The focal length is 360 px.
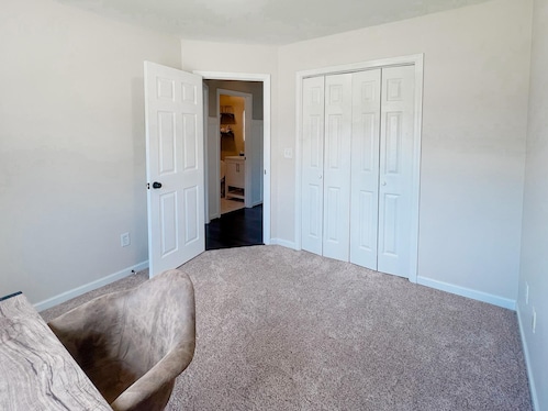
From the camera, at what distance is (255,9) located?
300cm

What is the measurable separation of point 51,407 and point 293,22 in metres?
3.34

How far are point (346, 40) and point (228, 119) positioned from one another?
558 cm

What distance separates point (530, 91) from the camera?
8.23 ft

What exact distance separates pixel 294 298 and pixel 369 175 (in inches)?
57.1

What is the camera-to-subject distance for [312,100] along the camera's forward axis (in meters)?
3.96

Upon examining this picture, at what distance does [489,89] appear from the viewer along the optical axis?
9.02 feet

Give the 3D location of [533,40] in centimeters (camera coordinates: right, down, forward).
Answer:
(181, -115, 250)

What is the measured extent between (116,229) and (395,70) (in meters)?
2.96

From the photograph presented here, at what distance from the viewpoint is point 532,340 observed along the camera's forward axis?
6.52ft

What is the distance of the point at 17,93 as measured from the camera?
8.44 ft

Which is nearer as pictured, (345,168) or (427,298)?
(427,298)

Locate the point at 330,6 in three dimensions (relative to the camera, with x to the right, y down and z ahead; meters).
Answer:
(0.45, -1.61, 2.91)

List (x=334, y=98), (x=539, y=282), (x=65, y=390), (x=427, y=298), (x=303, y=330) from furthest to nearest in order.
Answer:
(x=334, y=98), (x=427, y=298), (x=303, y=330), (x=539, y=282), (x=65, y=390)

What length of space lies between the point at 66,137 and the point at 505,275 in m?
3.64

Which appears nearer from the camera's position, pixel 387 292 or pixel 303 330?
pixel 303 330

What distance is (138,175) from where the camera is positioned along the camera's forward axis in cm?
358

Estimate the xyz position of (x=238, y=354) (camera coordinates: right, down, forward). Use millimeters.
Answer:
(-213, 905, 2210)

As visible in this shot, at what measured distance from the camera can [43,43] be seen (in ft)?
8.88

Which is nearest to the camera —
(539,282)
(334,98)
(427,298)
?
(539,282)

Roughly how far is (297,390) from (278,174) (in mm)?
2811

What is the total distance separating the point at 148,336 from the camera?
1.36 meters

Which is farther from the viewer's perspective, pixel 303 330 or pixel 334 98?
pixel 334 98
